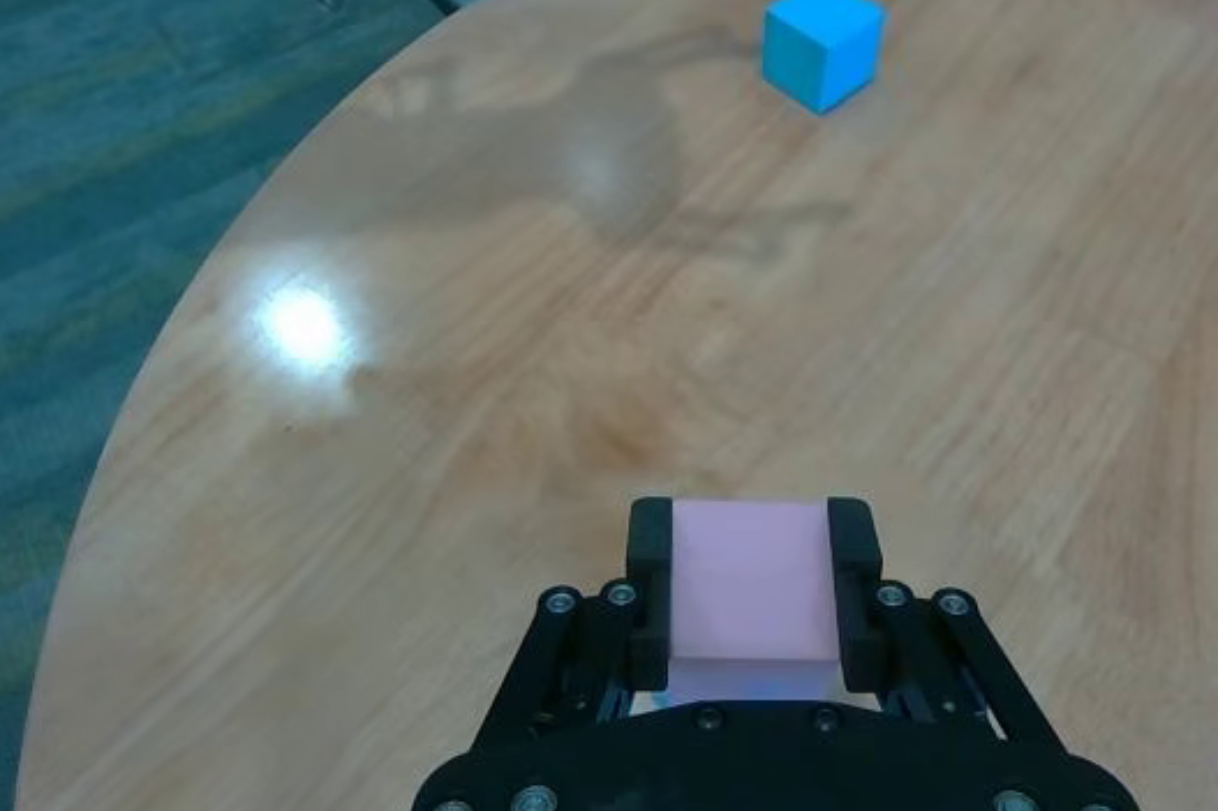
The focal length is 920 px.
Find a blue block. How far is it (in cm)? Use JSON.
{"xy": [823, 28], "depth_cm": 31.1}
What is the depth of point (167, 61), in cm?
154.0
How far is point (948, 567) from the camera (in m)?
0.230
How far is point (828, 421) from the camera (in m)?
0.255
